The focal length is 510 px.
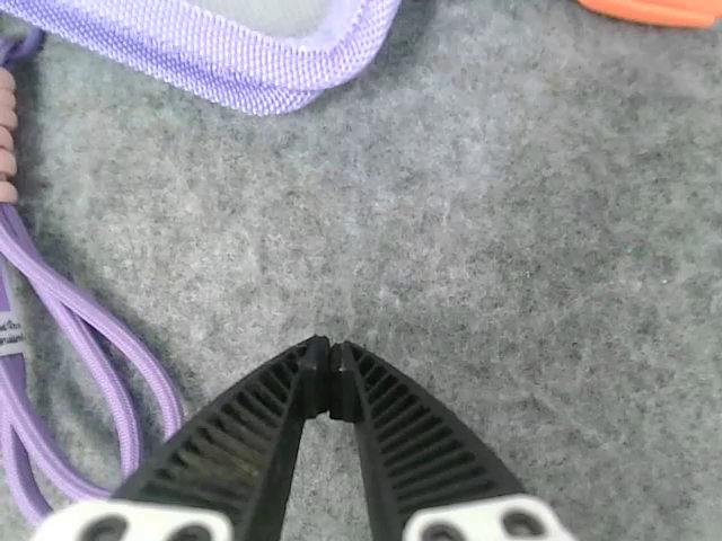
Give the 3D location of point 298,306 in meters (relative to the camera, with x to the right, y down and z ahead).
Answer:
(-0.020, 0.009, 0.136)

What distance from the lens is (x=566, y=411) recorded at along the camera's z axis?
0.132m

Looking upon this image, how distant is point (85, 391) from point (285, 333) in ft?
0.179

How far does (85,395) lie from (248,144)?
0.080 m

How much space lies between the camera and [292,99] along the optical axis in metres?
0.140

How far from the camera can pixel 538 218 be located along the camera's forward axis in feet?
0.454

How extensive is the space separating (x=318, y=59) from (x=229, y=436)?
87mm

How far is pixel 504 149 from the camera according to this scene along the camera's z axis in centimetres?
14.1

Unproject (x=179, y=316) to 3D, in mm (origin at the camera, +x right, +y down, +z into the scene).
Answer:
(-51, 12, 136)

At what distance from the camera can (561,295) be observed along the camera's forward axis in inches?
5.34

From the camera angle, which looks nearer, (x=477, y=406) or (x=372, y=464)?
(x=372, y=464)

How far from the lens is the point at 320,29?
0.143m

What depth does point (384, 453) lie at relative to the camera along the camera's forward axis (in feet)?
0.300

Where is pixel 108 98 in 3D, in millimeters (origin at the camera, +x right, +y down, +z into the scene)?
(-74, -49, 144)

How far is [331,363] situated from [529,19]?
4.38 inches

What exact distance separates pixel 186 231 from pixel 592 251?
11.0cm

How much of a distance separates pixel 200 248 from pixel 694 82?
0.474 feet

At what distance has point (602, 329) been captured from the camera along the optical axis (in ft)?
0.441

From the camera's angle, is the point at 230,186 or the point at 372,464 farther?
the point at 230,186

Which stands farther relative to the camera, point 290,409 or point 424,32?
point 424,32

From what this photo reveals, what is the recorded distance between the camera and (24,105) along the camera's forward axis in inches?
5.69
